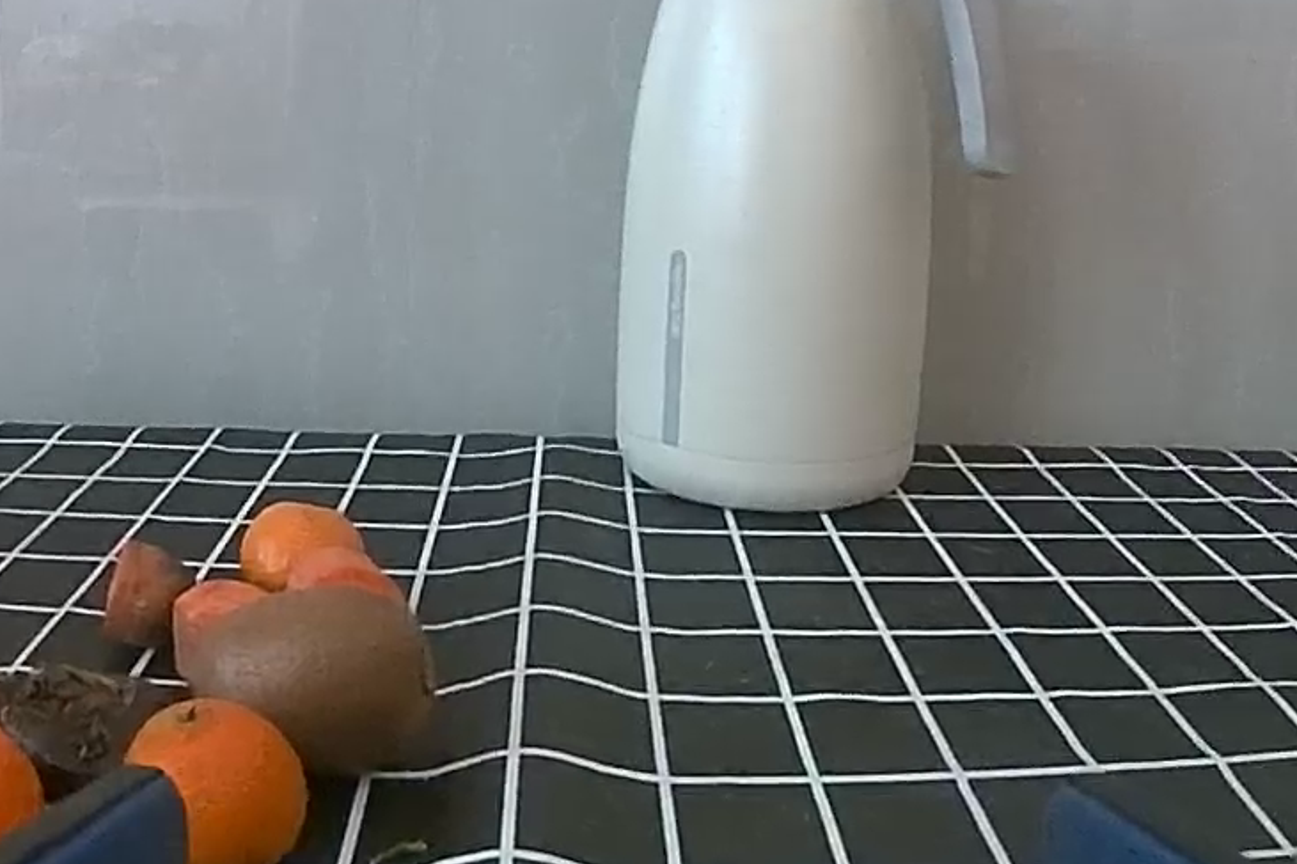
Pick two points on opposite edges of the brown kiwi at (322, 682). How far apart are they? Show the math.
True size ≈ 6.0 cm
Edges: (187, 682), (432, 682)
Size in the image = 432 - 187 = 245 px
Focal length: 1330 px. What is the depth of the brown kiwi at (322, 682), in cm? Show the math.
Distance from the camera = focal length · true size / size in the image = 1330 · 6.0 / 245 = 32.6 cm
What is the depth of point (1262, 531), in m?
0.51
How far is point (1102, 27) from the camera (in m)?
0.58
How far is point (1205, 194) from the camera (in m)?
0.60
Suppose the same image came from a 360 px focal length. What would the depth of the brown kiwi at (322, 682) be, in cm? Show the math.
Distance from the camera = focal length · true size / size in the image = 360 · 6.0 / 245 = 8.8 cm
